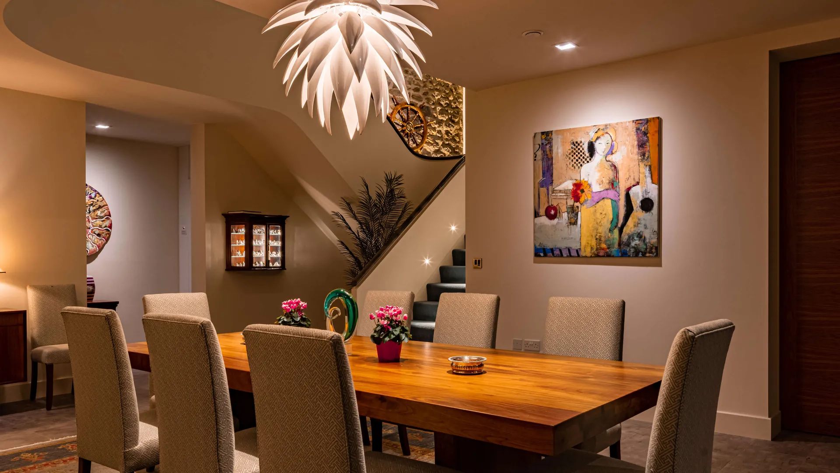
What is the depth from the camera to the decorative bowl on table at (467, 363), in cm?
237.1
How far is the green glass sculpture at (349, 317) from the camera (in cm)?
285.9
